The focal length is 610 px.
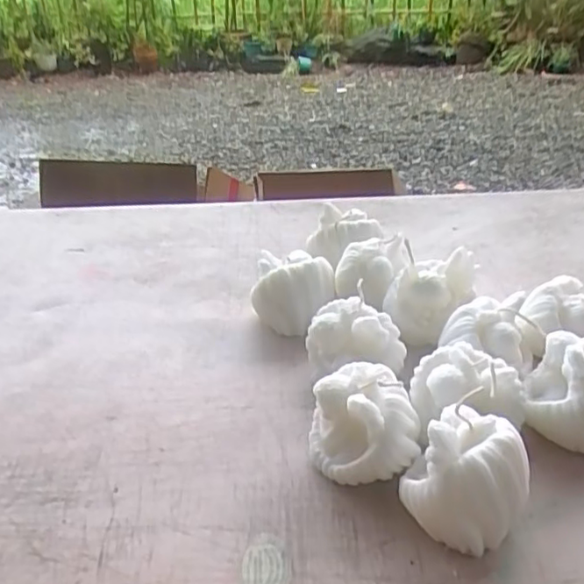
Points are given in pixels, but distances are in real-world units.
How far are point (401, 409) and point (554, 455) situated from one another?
0.116 meters

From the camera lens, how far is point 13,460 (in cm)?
38.7

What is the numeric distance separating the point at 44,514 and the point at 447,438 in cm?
23.3

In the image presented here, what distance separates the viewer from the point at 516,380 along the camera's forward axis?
357mm

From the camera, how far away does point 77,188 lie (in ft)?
3.959

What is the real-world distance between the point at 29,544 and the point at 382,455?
20.2cm

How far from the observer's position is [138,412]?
16.63 inches

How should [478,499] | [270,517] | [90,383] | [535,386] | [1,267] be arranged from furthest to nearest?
[1,267] → [90,383] → [535,386] → [270,517] → [478,499]

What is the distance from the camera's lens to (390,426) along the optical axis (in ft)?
1.121

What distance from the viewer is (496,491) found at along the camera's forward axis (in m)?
0.307

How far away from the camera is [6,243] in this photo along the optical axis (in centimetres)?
66.7

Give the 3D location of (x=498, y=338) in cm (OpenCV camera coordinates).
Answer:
(13.8, 3.1, 40.6)

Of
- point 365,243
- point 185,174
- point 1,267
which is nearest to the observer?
point 365,243

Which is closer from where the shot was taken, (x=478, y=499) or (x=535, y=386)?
(x=478, y=499)

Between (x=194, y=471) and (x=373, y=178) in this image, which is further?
(x=373, y=178)

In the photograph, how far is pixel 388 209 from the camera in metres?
0.724

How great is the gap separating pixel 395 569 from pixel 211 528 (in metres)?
0.102

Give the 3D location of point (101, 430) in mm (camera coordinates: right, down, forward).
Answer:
(-128, 93, 408)

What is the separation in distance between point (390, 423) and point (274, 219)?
15.80 inches

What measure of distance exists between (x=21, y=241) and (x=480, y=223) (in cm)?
51.5

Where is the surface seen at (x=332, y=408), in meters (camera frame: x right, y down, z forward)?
(0.024, 0.069, 0.359)

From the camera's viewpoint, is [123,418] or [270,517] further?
[123,418]

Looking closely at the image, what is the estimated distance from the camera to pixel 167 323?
521 mm
